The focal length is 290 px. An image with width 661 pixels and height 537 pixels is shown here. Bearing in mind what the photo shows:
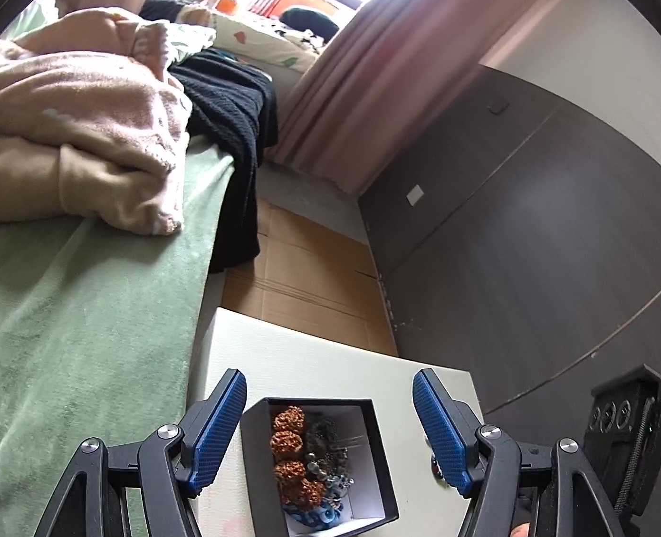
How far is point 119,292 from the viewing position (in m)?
0.221

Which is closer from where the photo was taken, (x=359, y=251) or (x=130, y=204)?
(x=130, y=204)

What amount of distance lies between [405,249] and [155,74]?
1.158 metres

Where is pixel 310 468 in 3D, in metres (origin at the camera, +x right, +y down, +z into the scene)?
(-0.016, 0.153, 0.187)

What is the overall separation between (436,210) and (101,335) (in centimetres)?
122.7

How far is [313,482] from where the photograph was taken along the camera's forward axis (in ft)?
0.593

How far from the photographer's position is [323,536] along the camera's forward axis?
14.7 cm

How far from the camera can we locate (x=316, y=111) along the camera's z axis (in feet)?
4.244

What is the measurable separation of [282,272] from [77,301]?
85.2 centimetres

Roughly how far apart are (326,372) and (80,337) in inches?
9.87

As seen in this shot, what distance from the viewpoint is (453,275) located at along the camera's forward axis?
3.280 feet

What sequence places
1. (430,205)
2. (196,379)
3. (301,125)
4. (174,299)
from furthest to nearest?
(301,125) > (430,205) > (174,299) > (196,379)

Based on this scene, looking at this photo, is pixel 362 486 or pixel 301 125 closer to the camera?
pixel 362 486

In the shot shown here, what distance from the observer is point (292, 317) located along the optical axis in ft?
3.047

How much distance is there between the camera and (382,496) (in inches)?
7.32

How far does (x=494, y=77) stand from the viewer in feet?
3.475

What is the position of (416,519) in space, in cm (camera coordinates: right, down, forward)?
(9.9, 27.6, 22.5)

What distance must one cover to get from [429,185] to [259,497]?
1.342 meters

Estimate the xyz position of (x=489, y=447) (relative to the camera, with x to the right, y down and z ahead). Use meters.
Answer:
(0.046, 0.050, 0.063)

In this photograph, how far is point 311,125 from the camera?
4.452 ft

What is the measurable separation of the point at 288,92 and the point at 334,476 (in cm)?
151.5

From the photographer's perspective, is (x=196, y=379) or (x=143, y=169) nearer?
(x=196, y=379)

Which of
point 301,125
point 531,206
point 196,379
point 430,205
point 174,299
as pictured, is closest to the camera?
point 196,379
